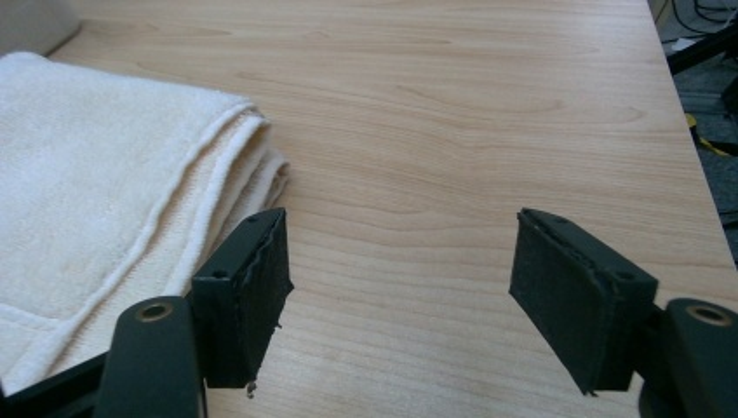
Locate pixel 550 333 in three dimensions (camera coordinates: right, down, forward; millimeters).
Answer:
(40, 27, 83)

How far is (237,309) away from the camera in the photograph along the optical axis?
67mm

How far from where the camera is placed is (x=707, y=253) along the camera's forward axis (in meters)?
0.153

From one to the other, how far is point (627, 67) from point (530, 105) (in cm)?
7.3

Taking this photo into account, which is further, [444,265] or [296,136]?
[296,136]

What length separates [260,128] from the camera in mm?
167

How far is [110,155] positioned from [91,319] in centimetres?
7.1

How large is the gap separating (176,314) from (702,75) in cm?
158.7

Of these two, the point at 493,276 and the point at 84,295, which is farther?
the point at 493,276

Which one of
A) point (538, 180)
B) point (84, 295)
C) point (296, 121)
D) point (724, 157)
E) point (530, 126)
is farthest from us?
point (724, 157)

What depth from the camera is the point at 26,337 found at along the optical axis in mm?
116

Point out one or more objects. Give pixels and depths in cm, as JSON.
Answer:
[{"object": "towel", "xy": [105, 183], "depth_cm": 15.1}]

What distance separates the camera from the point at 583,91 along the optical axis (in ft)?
0.723

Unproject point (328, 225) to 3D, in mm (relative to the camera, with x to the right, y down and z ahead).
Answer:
(-19, 8, 179)

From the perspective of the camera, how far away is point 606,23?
10.31 inches

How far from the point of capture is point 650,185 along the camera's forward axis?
175 mm

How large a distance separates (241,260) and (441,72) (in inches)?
8.31

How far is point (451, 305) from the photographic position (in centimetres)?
14.9
